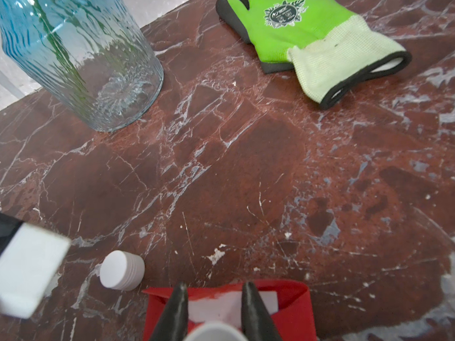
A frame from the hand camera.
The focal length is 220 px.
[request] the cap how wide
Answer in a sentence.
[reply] It's about 3.2 centimeters across.
